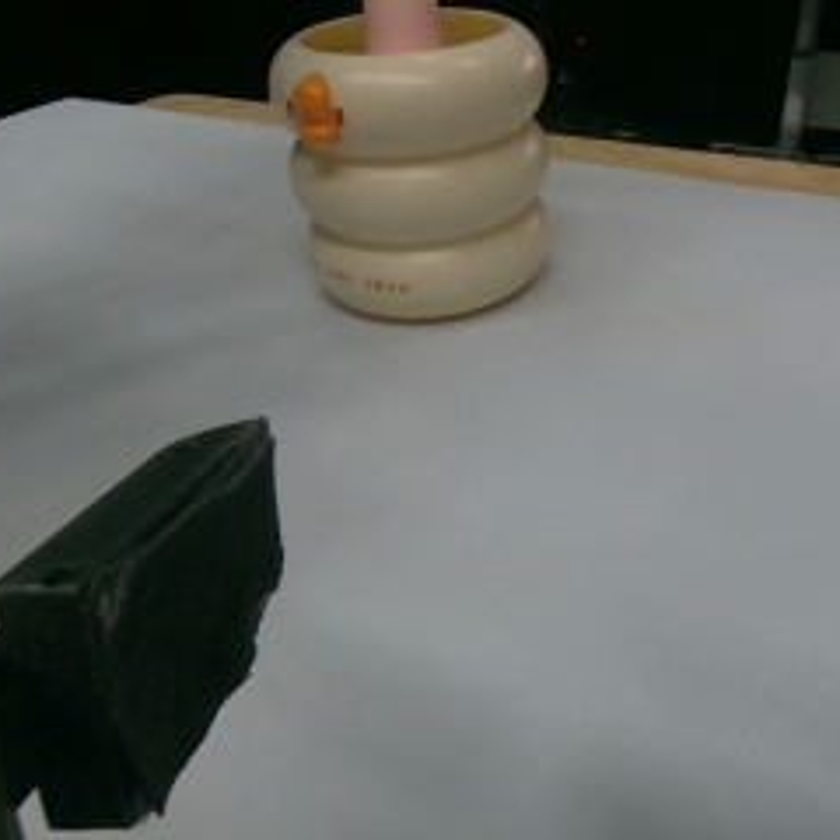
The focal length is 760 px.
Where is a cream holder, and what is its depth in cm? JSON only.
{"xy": [418, 155], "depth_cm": 26.2}
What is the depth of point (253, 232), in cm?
38.3
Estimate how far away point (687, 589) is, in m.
0.20
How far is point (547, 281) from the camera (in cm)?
32.8
